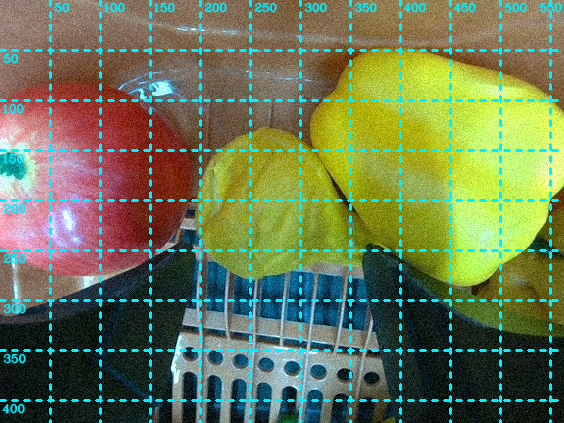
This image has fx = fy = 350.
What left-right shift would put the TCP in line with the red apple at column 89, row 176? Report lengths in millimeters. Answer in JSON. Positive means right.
{"right_mm": -65}
